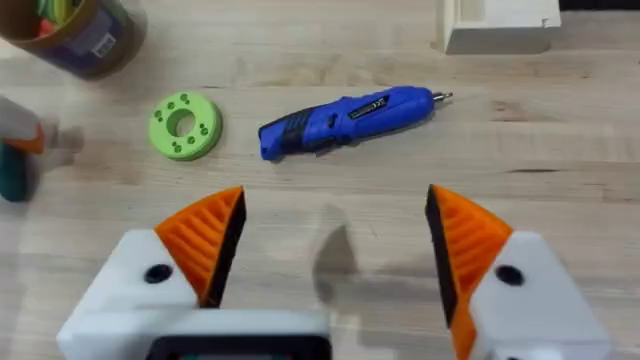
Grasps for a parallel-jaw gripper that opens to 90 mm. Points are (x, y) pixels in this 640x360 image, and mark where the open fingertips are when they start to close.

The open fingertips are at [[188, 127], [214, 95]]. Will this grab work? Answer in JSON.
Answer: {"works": true}

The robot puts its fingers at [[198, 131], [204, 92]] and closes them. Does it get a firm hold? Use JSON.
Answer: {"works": false, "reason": "finger_hits_object"}

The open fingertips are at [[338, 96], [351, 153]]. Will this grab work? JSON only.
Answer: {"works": true}

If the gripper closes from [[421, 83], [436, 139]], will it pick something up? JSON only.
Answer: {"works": false, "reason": "off_balance"}

